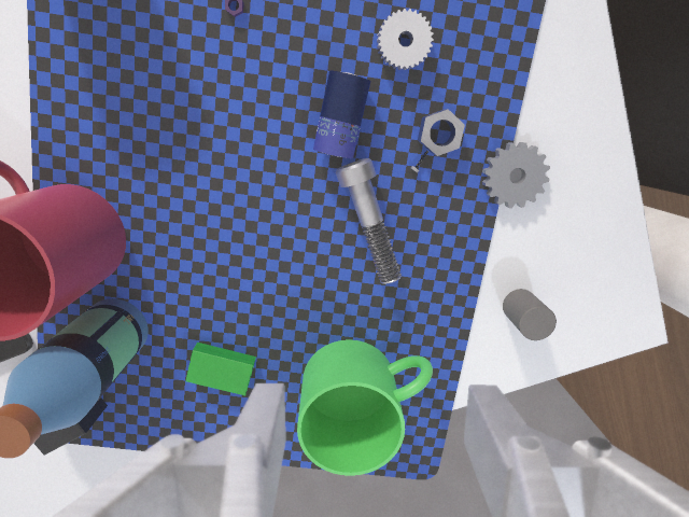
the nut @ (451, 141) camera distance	39.9cm
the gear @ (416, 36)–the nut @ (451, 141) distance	8.5cm
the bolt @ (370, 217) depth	40.5cm
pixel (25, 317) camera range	36.3cm
